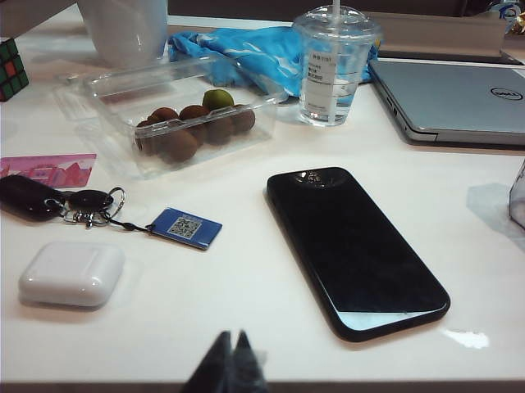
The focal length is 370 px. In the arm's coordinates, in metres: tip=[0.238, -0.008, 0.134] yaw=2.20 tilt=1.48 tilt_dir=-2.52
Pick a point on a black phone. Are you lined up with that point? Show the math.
Black phone: at (355, 248)
Where the gripper would land if it went straight down: below the image
Gap right in the image ≈ 0.074 m
Gap up in the image ≈ 0.146 m
Image right, in the arm's axes = (cos(yaw), sin(yaw)) = (cos(2.20), sin(2.20)) = (-0.589, 0.808)
Image up, in the arm's axes = (-sin(yaw), cos(yaw)) = (-0.808, -0.589)
Move = gap right × image right + gap up × image up = 0.074 × (-0.589, 0.808) + 0.146 × (-0.808, -0.589) = (-0.162, -0.026) m
Target = tip + move = (0.238, -0.008) + (-0.162, -0.026) = (0.076, -0.034) m
Length of the move = √((-0.162)² + (-0.026)²) = 0.164 m
Lined up (within 0.02 m)? 0.164 ≥ 0.02, so no
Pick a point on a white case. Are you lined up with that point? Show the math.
White case: at (71, 273)
Where the gripper would land if it went straight down: below the image
Gap right in the image ≈ -0.108 m
Gap up in the image ≈ 0.102 m
Image right, in the arm's axes = (cos(yaw), sin(yaw)) = (cos(2.20), sin(2.20)) = (-0.589, 0.808)
Image up, in the arm's axes = (-sin(yaw), cos(yaw)) = (-0.808, -0.589)
Move = gap right × image right + gap up × image up = -0.108 × (-0.589, 0.808) + 0.102 × (-0.808, -0.589) = (-0.019, -0.147) m
Target = tip + move = (0.238, -0.008) + (-0.019, -0.147) = (0.219, -0.155) m
Length of the move = √((-0.019)² + (-0.147)²) = 0.148 m
Lined up (within 0.02 m)? 0.148 ≥ 0.02, so no
